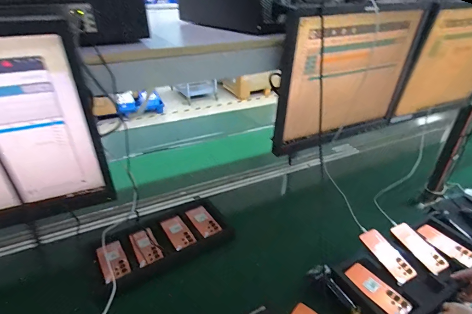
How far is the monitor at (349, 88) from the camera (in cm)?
66.0
